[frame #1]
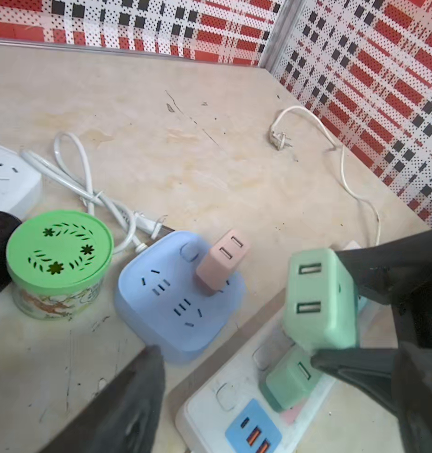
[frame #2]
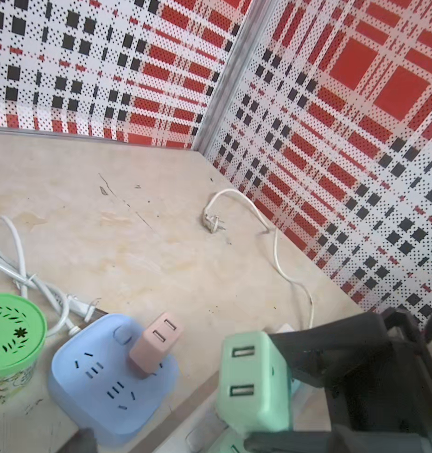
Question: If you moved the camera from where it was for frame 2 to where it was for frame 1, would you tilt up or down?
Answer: Down.

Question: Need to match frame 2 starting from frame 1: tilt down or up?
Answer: Up.

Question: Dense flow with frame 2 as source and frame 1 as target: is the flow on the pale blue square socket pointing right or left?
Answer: Right.

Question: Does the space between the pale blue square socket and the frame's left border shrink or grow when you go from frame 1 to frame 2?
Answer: Shrink.

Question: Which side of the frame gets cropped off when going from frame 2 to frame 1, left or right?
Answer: Right.

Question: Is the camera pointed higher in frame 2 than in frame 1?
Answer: Yes.

